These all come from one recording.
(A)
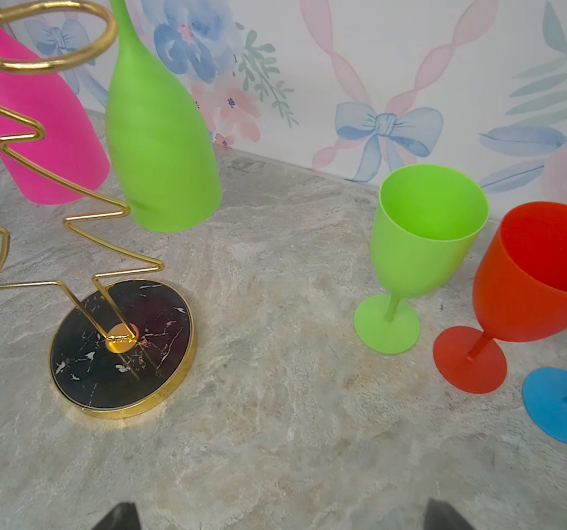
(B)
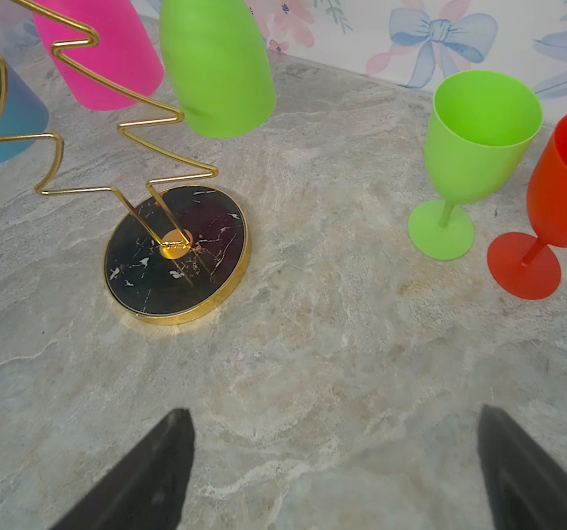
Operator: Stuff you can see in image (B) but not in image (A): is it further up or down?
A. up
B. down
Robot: B.
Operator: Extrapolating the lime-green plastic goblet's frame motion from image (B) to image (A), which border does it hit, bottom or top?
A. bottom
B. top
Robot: A.
